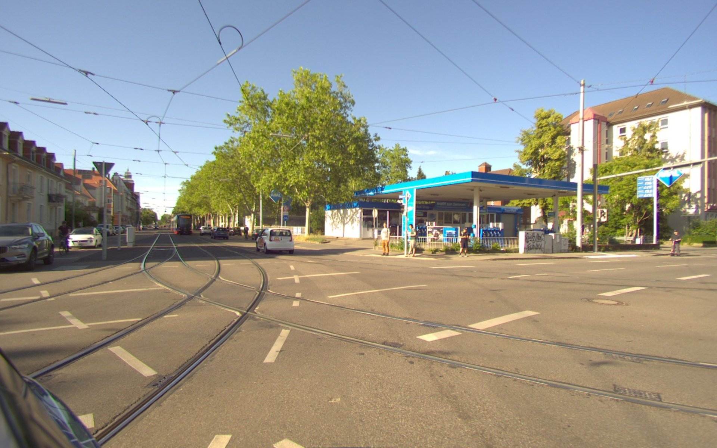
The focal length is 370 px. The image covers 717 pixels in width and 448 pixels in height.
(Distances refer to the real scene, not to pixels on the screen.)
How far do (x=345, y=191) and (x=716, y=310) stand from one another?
72002 millimetres

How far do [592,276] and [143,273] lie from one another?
13.6 meters

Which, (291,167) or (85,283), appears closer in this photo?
(85,283)

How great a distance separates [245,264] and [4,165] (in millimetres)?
31262

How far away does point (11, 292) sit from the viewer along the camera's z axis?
768 centimetres

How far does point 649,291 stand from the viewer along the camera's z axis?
27.8 feet

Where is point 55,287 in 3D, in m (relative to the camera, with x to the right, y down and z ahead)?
(-6.66, 1.42, 8.35)

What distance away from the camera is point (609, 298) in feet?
25.3

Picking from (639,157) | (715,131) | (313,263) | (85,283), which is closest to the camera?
(85,283)

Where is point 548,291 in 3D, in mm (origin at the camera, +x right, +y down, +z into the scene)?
(4375, 1495, 8330)

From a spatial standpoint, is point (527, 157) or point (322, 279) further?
point (527, 157)

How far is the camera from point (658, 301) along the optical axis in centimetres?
734

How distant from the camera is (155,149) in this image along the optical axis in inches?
798

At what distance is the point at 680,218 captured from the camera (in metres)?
48.5

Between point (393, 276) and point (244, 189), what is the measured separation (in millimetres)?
51980

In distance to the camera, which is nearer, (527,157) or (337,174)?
(337,174)

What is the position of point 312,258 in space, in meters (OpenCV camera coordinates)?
(-1.85, 1.60, 17.02)

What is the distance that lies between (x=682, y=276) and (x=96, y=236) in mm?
33020

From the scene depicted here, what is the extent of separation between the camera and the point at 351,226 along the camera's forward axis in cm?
4134

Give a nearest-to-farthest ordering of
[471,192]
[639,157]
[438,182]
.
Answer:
[438,182], [471,192], [639,157]

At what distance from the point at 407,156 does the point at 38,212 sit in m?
61.4

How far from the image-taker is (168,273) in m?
11.2

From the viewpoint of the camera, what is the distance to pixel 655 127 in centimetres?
4561
